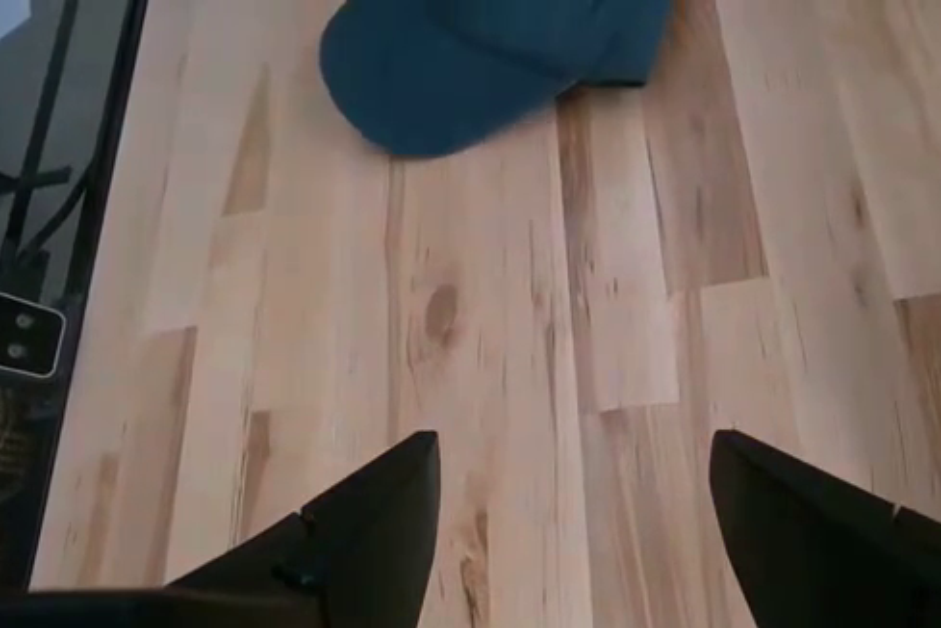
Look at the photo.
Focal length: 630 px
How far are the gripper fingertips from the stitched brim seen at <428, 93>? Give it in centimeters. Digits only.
29.2
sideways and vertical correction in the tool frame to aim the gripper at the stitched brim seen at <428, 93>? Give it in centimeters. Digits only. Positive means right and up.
(-6.6, 6.7)
